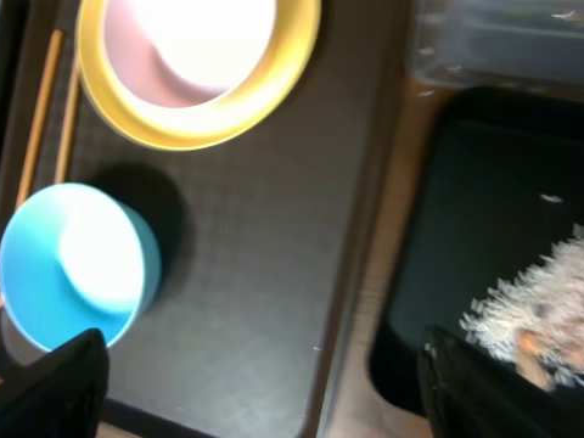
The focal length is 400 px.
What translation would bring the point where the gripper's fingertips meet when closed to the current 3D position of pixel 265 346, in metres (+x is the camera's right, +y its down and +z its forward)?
(-0.010, 0.057, 0.189)

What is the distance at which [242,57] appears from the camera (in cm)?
28.7

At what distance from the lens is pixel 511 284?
0.257 metres

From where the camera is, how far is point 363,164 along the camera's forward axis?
273 mm

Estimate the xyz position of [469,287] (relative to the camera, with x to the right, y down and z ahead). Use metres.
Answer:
(0.112, 0.044, 0.262)

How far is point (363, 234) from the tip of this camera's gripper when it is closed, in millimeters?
188

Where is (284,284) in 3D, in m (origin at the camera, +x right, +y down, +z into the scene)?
(-0.006, 0.046, 0.281)

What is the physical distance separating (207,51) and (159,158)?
0.088m

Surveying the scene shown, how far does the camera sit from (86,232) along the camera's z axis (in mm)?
301

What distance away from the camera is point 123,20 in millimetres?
271

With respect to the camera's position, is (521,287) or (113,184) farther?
(113,184)

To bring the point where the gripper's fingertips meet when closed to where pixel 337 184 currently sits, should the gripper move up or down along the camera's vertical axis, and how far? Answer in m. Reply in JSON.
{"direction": "up", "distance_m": 0.058}

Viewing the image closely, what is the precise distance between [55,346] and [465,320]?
0.279 metres

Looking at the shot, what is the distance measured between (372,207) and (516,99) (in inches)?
4.06

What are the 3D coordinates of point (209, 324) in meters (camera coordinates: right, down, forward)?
(-0.062, 0.079, 0.291)

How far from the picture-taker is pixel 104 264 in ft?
0.993

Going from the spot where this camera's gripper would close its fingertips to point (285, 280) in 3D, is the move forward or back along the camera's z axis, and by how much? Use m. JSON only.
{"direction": "forward", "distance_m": 0.187}

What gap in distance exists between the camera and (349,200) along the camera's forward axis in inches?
10.80

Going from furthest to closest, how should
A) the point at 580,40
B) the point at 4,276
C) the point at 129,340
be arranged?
the point at 129,340, the point at 4,276, the point at 580,40

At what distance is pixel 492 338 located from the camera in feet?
0.848

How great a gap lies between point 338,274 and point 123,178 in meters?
0.182

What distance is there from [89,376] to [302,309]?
20.4 centimetres

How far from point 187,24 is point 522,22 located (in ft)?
0.734

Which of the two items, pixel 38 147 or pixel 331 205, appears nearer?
pixel 331 205

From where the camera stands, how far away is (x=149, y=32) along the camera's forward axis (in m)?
0.287

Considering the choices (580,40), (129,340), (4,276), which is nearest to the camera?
(580,40)
